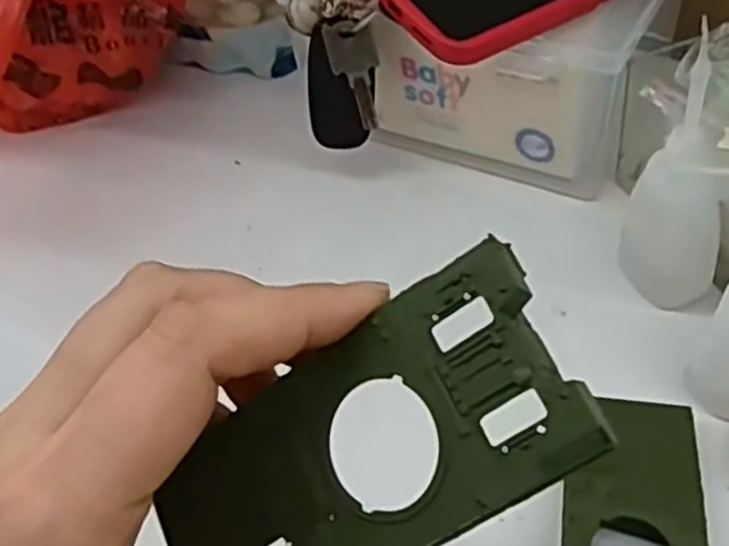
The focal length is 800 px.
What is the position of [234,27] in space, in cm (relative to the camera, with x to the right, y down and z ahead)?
(-7.8, -14.7, 48.3)

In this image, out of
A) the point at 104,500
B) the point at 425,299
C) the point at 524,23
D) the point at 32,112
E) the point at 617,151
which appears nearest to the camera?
the point at 104,500

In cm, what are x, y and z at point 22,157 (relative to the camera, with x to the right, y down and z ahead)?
(-20.8, -7.1, 49.7)

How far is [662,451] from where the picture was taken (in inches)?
11.19

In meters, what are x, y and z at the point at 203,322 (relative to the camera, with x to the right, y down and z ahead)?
(-0.029, 0.009, 0.146)

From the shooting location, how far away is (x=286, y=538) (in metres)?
0.171

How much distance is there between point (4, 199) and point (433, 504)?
43.1 centimetres

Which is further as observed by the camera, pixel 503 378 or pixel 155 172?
pixel 155 172

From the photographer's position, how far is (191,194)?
1.600 feet

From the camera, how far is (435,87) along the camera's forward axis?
400 mm

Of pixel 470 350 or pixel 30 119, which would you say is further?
pixel 30 119

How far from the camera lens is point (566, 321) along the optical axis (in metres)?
0.348

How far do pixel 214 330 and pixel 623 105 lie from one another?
0.282m

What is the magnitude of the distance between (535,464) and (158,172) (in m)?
0.391

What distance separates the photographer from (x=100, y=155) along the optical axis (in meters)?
0.490

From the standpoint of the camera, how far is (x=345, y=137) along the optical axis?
16.06 inches

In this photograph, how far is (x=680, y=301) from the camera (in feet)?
1.109

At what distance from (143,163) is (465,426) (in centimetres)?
38.3

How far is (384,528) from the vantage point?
0.521 ft

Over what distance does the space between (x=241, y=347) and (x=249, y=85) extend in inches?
15.10

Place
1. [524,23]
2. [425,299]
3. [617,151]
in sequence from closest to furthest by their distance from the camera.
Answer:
1. [425,299]
2. [524,23]
3. [617,151]

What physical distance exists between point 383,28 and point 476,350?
0.272m

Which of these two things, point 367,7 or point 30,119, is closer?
point 367,7
